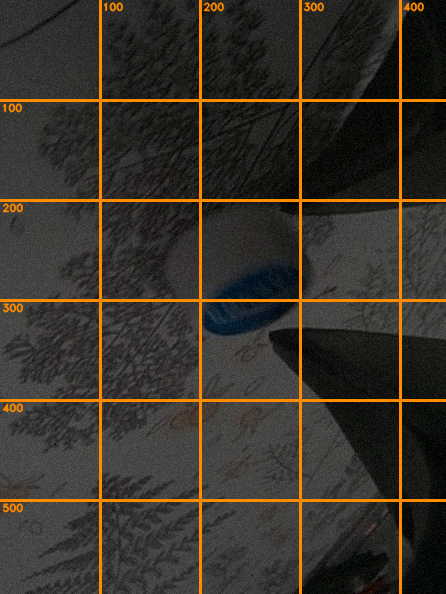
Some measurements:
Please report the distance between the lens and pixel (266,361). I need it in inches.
7.6 in
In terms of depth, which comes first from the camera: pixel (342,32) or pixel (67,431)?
pixel (342,32)
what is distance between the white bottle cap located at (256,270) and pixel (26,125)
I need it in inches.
2.2 in
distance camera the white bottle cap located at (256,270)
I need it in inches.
5.2 in
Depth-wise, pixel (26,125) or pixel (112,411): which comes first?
pixel (26,125)
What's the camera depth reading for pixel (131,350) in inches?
6.1 in
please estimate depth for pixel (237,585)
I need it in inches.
13.0 in
